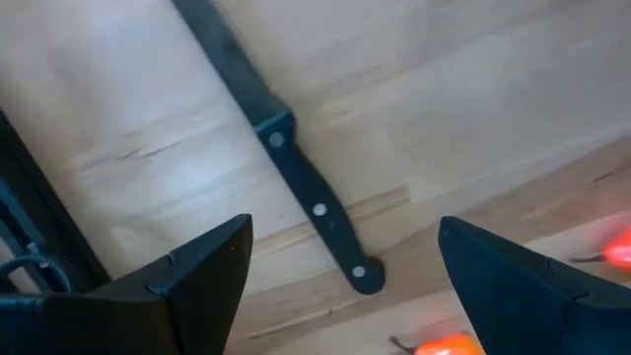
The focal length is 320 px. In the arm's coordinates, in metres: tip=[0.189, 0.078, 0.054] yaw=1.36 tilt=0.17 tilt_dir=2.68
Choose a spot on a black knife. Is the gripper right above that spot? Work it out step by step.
Black knife: pixel (315, 201)
Going straight down, the gripper lands at: (334, 199)
Gap right in the picture ≈ -0.009 m
Gap up in the picture ≈ -0.001 m
Picture right, in the arm's axes = (cos(yaw), sin(yaw)) = (cos(1.36), sin(1.36)) = (0.209, 0.978)
Picture up, in the arm's axes = (-sin(yaw), cos(yaw)) = (-0.978, 0.209)
Move = gap right × picture right + gap up × picture up = -0.009 × (0.209, 0.978) + (-0.001) × (-0.978, 0.209) = (-0.001, -0.009) m
Goal = tip + move = (0.189, 0.078) + (-0.001, -0.009) = (0.188, 0.069) m
Distance to move = √((-0.001)² + (-0.009)²) = 0.009 m
Lined up (within 0.02 m)? 0.009 < 0.02, so yes
